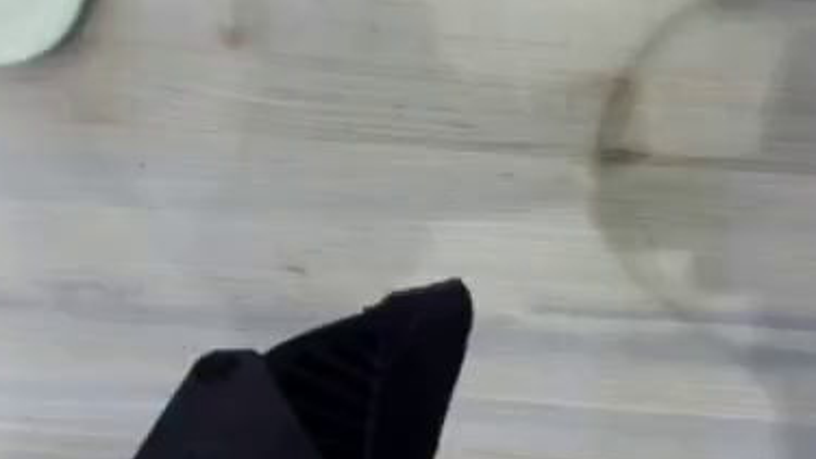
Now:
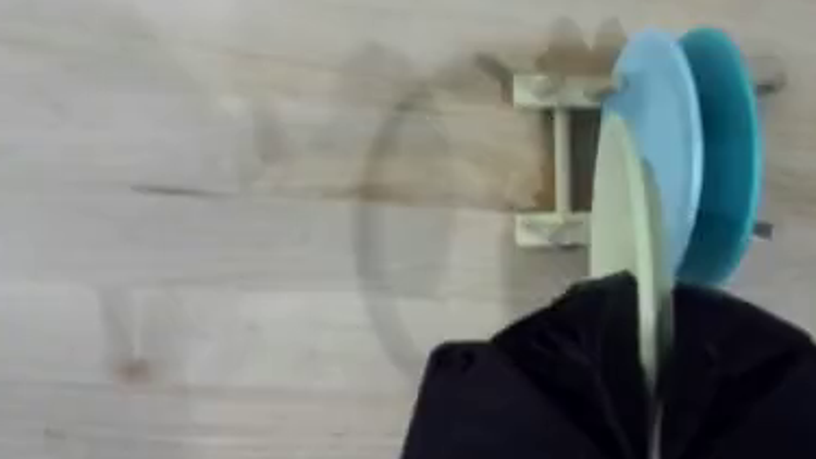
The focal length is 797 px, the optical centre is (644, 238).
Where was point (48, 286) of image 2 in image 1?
out of view
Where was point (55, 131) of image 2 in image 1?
out of view
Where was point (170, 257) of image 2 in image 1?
out of view
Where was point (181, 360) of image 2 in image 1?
[267, 29]
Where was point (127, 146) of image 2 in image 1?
out of view
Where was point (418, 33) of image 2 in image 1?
out of view
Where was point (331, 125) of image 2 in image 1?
out of view
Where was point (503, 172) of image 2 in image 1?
out of view
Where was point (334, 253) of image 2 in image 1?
out of view
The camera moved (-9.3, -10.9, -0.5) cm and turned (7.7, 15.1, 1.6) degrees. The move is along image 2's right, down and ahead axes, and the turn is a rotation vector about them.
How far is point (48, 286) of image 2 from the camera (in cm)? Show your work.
Same point in image 1: out of view, so can't triangulate
Estimated depth: about 35.8 cm
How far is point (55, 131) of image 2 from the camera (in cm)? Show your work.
Same point in image 1: out of view, so can't triangulate
Estimated depth: about 35.4 cm
